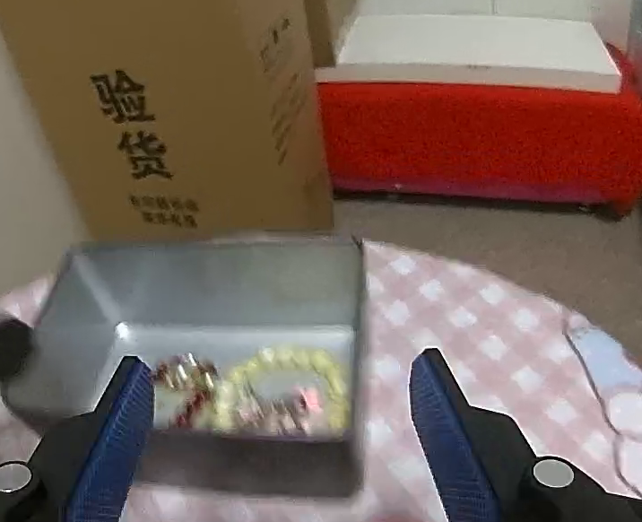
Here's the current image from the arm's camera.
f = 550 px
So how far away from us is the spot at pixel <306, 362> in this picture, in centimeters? about 27.3 centimeters
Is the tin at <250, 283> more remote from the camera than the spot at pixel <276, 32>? nope
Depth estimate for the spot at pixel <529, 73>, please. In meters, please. about 1.097 meters
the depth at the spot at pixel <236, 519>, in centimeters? about 22.3 centimeters
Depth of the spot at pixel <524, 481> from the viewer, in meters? about 0.076 meters
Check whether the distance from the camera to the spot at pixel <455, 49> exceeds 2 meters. nope
